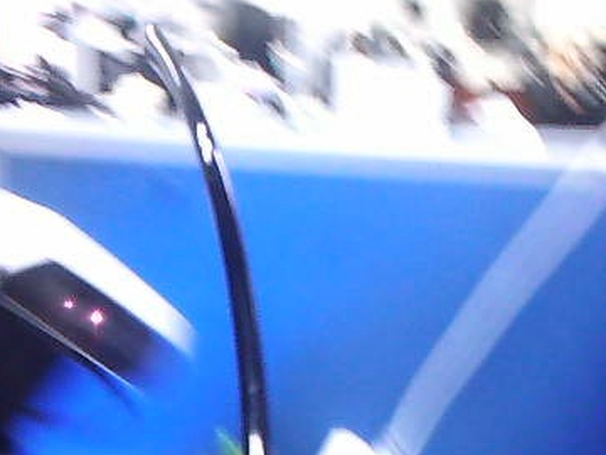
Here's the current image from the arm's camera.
- the point at 132,307 compared to the point at 320,430, nearer: the point at 132,307
- the point at 29,437 compared to the point at 95,164, nearer: the point at 29,437
- the point at 549,295 compared to the point at 101,309, nearer: the point at 101,309
- the point at 468,295 camera distance: 626 millimeters
